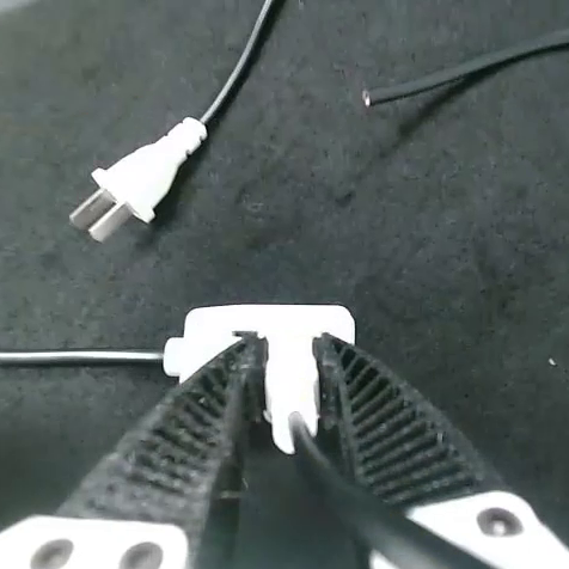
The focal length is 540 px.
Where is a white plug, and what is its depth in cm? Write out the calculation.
Pixel: (130, 188)
Edge pixels: (72, 224), (185, 160)
Size in pixels = √((185 - 72)² + (224 - 160)²) = 130 px
True size ≈ 4.3 cm
Depth = focal length × true size / size in pixels = 540 × 4.3 / 130 = 17.9 cm
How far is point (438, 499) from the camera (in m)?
0.08
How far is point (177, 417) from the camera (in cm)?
9.9
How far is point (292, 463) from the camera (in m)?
0.16
